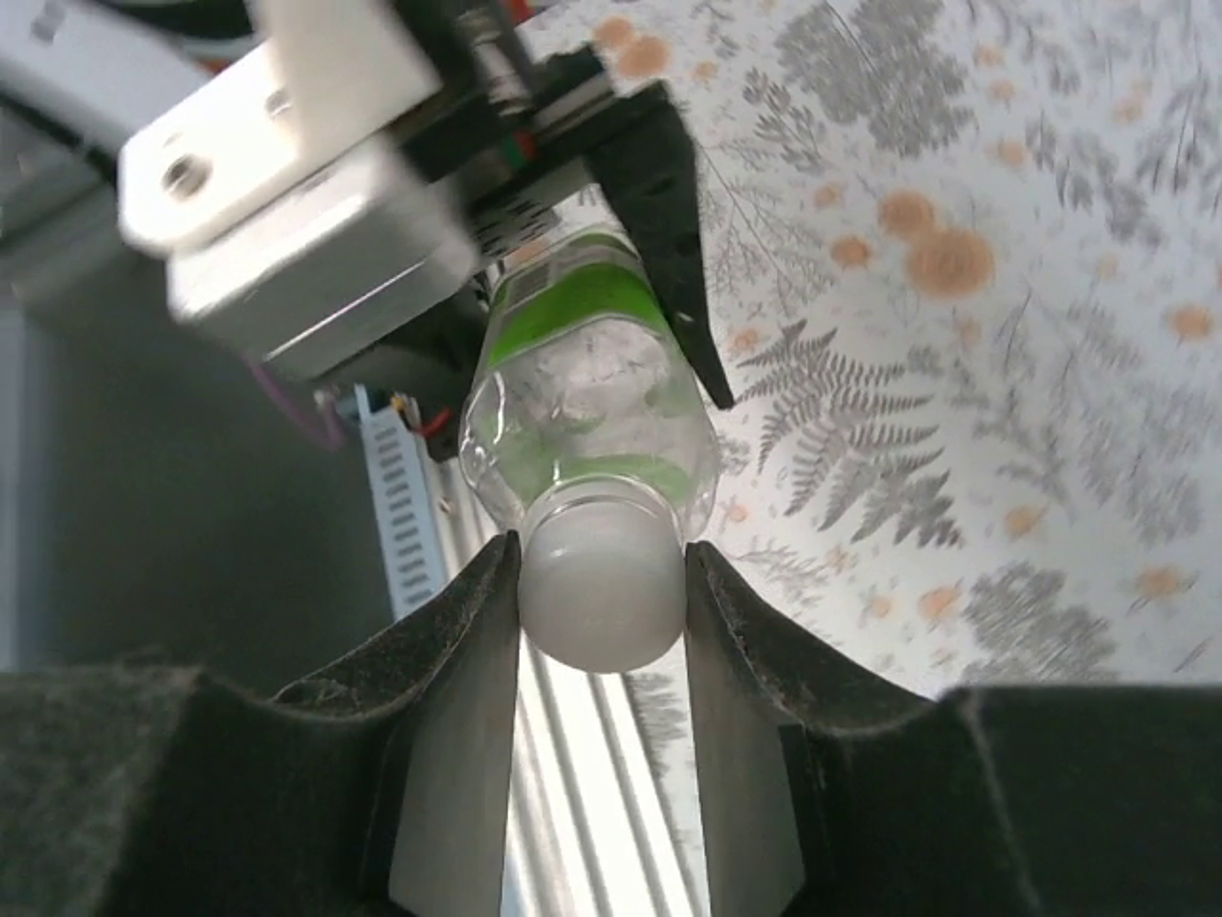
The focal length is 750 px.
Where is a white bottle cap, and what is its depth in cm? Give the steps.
Position in the image: (602, 574)
Edges: (602, 493), (602, 673)
Span in the image = 673 − 493 = 180 px
Physical span ≈ 3.5 cm
Distance = focal length × physical span ÷ span in the image = 750 × 3.5 ÷ 180 = 14.6 cm
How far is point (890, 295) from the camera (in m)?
0.434
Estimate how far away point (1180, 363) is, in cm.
37.1
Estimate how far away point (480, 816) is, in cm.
9.4
